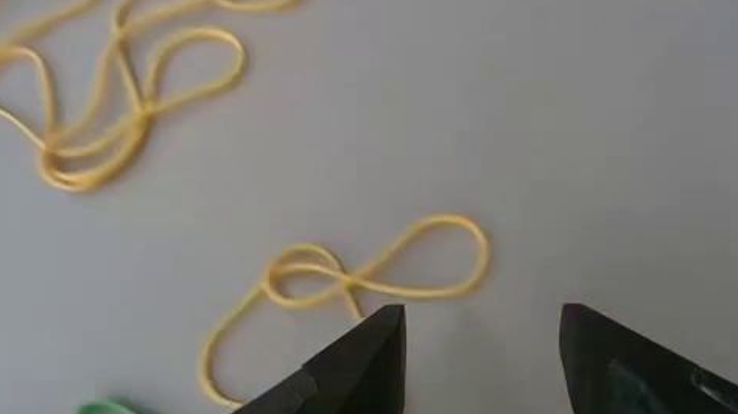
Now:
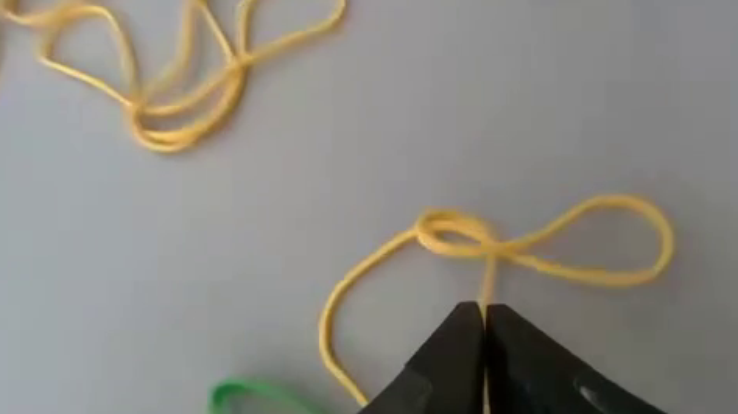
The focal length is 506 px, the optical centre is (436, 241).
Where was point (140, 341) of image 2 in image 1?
[28, 362]
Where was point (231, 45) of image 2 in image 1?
[140, 95]
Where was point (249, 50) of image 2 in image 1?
[156, 100]
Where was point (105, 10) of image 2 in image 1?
[34, 53]
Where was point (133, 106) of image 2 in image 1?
[44, 147]
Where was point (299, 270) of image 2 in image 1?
[170, 306]
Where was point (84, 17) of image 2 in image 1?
[15, 59]
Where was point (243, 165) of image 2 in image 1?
[136, 208]
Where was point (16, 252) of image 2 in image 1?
out of view
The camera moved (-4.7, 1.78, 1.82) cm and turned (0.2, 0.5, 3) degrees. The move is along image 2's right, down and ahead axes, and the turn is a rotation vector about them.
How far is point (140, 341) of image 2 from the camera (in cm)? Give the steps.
Same point in image 1: (28, 362)
Lens distortion: small
Without the rotation = (28, 362) rotated by (-0.2, -0.5, -3) degrees = (27, 386)
Parallax in x = 27 - 140 = -113 px
Pixels from centre = 27 - 436 = -409 px
Depth = (focal length × move right - pixels from centre × move ahead) / parallax = (506 × (-4.7) - (-409) × 1.82) / (-113) = (-2378.2 - (-744.38)) / (-113) = -1633.82 / (-113) = 14.5 cm
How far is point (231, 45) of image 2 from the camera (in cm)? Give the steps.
Same point in image 1: (140, 95)
Lens distortion: small
Without the rotation = (140, 95) rotated by (-0.2, -0.5, -3) degrees = (127, 112)
Parallax in x = 127 - 231 = -104 px
Pixels from centre = 127 - 436 = -309 px
Depth = (focal length × move right - pixels from centre × move ahead) / parallax = (506 × (-4.7) - (-309) × 1.82) / (-104) = (-2378.2 - (-562.38)) / (-104) = -1815.82 / (-104) = 17.5 cm
